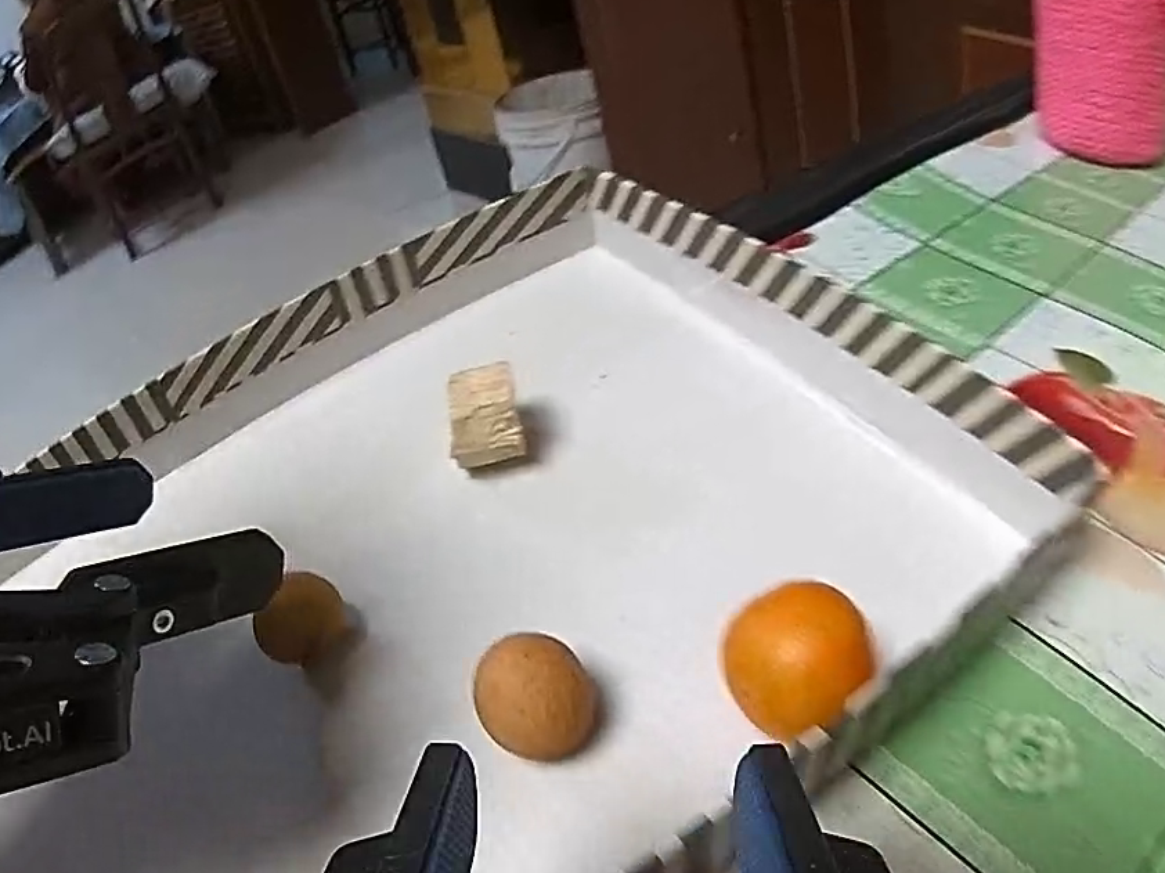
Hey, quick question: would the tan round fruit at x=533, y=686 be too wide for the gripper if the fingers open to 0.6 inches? Yes
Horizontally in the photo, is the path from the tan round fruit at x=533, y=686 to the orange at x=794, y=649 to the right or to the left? Right
